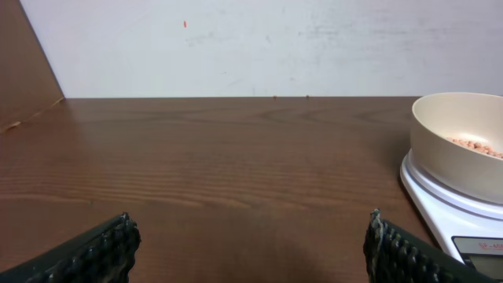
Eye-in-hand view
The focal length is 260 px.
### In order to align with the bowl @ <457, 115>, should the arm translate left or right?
The bowl @ <457, 115> is positioned to the gripper's right.

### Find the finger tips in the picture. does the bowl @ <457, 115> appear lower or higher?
The bowl @ <457, 115> is higher in the picture.

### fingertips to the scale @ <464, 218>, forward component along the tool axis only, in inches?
The approach-axis offset between the TCP and the scale @ <464, 218> is 5.2 in.

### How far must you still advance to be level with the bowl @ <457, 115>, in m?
Along the tool axis, the bowl @ <457, 115> sits beyond the tool tip by 0.254 m.

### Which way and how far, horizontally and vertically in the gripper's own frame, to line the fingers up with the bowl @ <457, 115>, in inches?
To line the gripper up with the bowl @ <457, 115> in its own frame, it should move 10.9 in to the right and 1.8 in down.

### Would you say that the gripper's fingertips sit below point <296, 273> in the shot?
No.

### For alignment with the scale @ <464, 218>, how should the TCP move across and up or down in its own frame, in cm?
The in-plane displacement from the gripper axis to the scale @ <464, 218> amounts to 22.0 cm to the right and 11.6 cm down.

